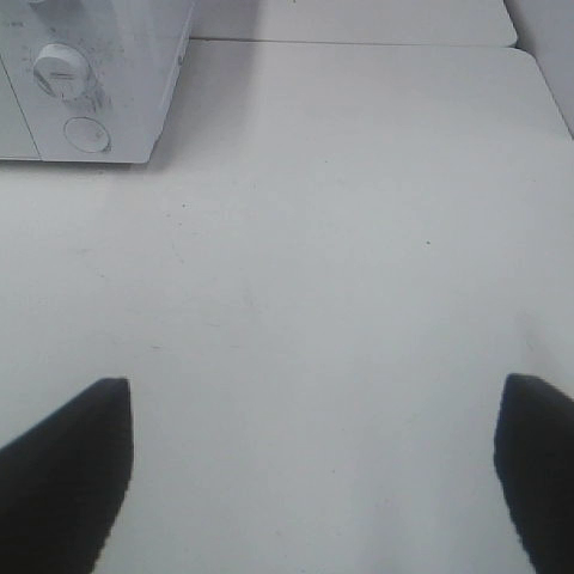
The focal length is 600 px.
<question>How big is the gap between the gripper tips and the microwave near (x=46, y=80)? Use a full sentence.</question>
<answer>The straight-line distance between the gripper tips and the microwave is 41.0 cm.</answer>
